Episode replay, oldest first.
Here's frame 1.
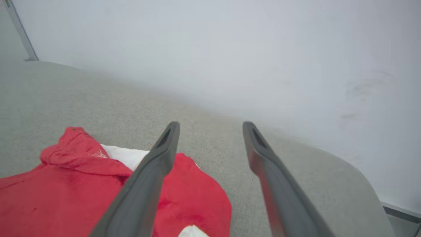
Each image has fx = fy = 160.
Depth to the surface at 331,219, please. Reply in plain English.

Somewhere near 247 millimetres.

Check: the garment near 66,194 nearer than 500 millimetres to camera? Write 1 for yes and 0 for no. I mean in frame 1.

1

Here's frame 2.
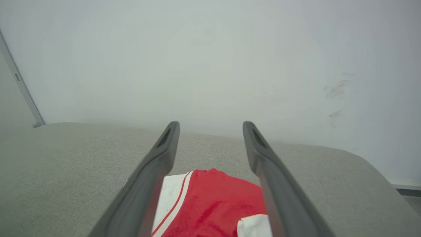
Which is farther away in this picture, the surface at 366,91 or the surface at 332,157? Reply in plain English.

The more distant is the surface at 366,91.

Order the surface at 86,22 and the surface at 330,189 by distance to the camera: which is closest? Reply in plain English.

Looks like the surface at 330,189.

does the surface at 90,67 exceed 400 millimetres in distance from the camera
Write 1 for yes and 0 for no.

1

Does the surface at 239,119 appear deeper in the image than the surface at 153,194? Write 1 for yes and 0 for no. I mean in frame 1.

1

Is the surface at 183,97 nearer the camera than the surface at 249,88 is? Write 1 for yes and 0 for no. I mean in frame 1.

0

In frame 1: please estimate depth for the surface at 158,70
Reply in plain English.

621 millimetres.

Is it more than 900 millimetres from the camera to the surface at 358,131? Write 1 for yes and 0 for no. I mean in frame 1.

0

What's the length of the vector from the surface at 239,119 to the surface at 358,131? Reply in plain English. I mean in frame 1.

About 381 millimetres.

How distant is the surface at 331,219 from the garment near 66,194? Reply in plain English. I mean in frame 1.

385 millimetres or so.

